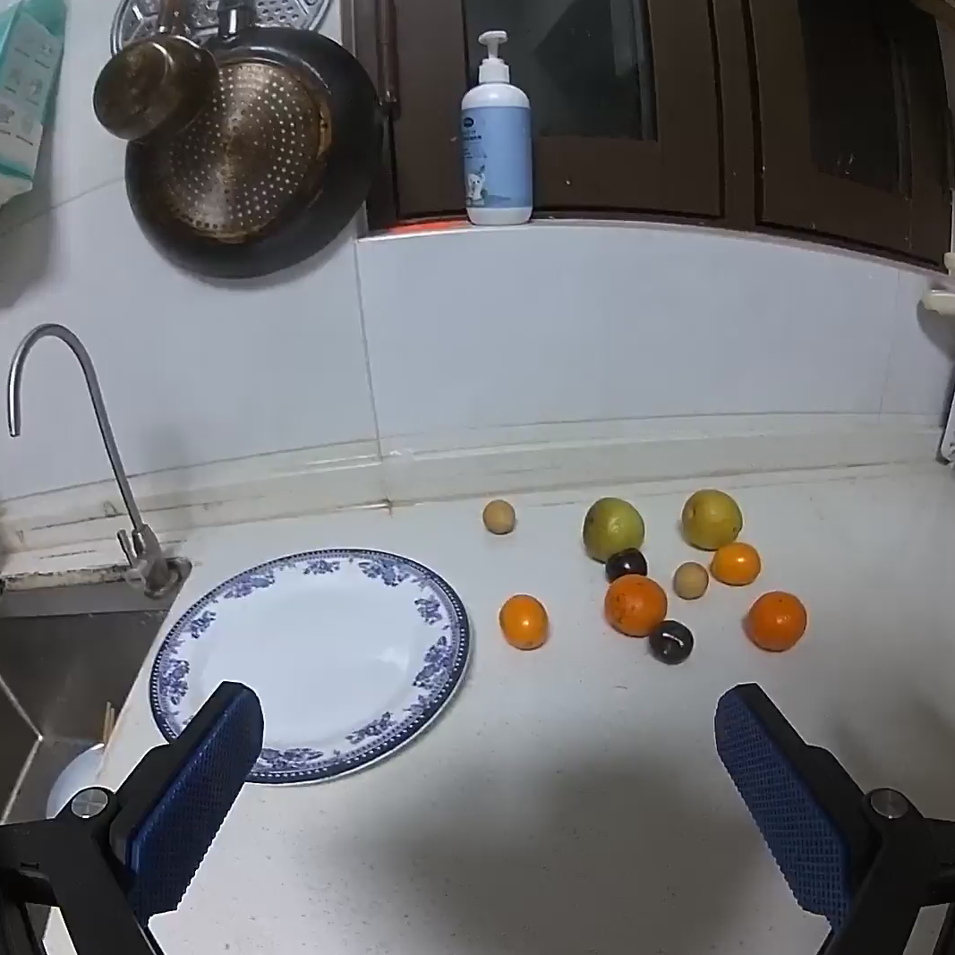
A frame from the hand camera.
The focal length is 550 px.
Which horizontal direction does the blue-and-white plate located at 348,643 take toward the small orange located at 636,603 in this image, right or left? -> right
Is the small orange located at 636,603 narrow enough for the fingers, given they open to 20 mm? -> no
